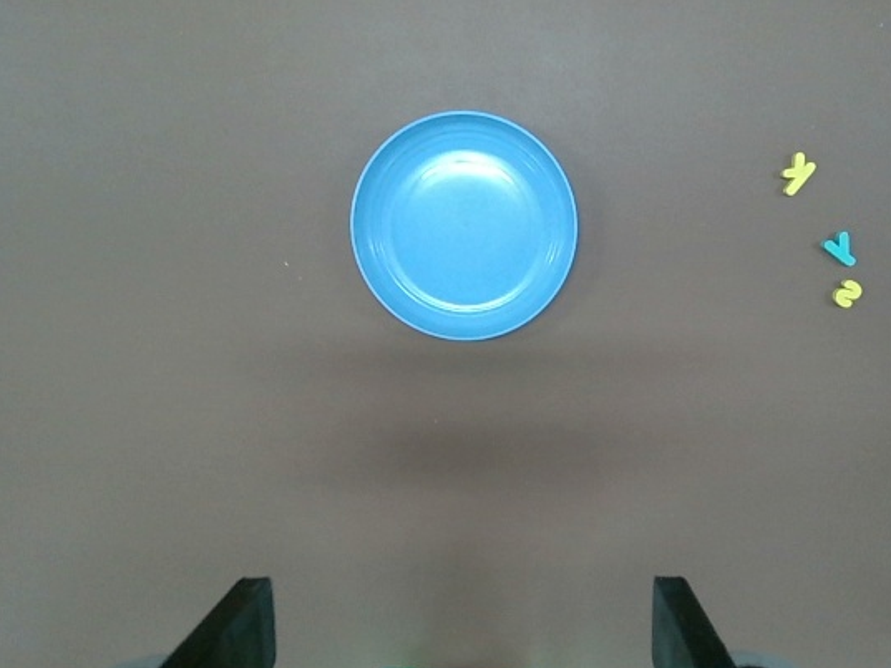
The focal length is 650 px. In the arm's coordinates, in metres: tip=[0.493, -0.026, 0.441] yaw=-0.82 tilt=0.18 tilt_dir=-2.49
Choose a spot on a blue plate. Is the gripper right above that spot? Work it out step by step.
Blue plate: at (462, 217)
Going straight down, the gripper lands at: (502, 288)
Offset right in the image ≈ -0.035 m
Offset up in the image ≈ 0.064 m
Image right, in the arm's axes = (cos(yaw), sin(yaw)) = (cos(-0.82), sin(-0.82)) = (0.682, -0.731)
Image up, in the arm's axes = (-sin(yaw), cos(yaw)) = (0.731, 0.682)
Move = offset right · image right + offset up · image up = -0.035 · (0.682, -0.731) + 0.064 · (0.731, 0.682) = (0.023, 0.069) m
New position = tip + move = (0.493, -0.026) + (0.023, 0.069) = (0.516, 0.043) m
Length of the move = √(0.023² + 0.069²) = 0.073 m
Lined up (within 0.02 m)? 0.073 ≥ 0.02, so no
